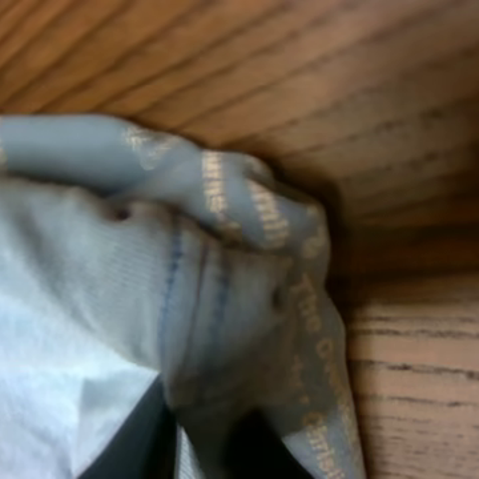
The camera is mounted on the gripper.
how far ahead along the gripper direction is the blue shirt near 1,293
around 0.023 m
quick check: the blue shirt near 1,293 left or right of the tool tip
left
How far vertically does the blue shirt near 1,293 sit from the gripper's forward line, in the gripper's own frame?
up: 0.012 m
